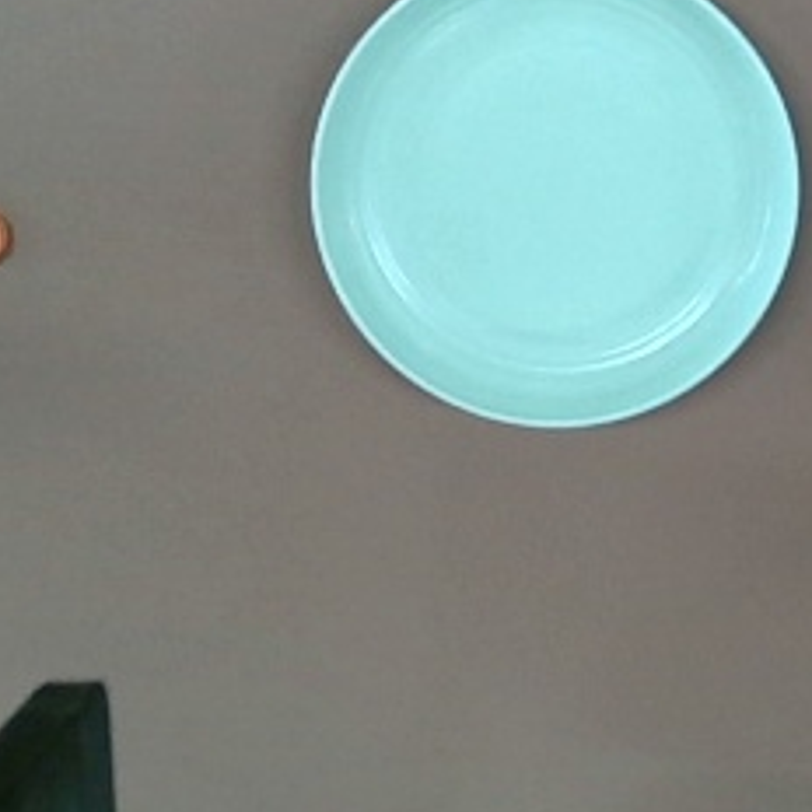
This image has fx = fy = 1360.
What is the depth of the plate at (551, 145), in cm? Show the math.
Actual span ≈ 19.7 cm
Edge pixels: (313, 185), (796, 185)
Apparent span = 796 - 313 = 483 px
Depth = focal length × actual span / apparent span = 1360 × 19.7 / 483 = 55.5 cm
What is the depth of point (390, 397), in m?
0.597
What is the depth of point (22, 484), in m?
0.611
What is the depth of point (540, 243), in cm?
57.6
